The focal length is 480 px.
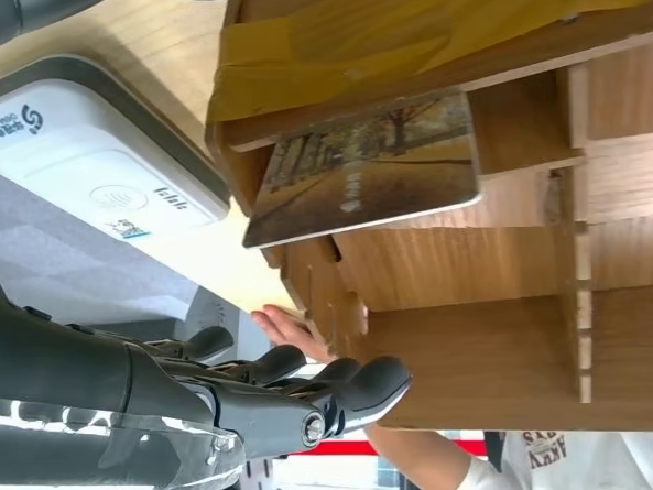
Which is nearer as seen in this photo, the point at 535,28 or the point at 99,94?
the point at 535,28

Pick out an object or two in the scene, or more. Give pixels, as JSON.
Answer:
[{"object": "room key", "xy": [363, 166]}]

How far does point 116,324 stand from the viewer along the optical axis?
3.315 metres

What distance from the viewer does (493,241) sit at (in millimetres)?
212

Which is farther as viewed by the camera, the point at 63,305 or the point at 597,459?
the point at 63,305

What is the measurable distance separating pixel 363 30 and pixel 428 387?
16.6 centimetres

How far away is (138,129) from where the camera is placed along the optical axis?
0.687ft

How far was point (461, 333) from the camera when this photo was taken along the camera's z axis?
23.8 cm

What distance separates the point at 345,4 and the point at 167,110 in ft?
0.407

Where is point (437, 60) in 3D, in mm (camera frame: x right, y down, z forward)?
(28, -47, 125)

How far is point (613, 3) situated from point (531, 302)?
0.150 meters

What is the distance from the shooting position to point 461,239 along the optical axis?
21.4 cm

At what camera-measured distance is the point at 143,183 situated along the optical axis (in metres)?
0.233

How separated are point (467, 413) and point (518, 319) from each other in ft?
0.164

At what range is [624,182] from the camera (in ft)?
0.554

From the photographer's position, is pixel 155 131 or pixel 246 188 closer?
pixel 246 188

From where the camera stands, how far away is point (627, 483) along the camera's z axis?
0.681 m

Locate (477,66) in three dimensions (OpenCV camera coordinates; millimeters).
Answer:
(36, -44, 120)
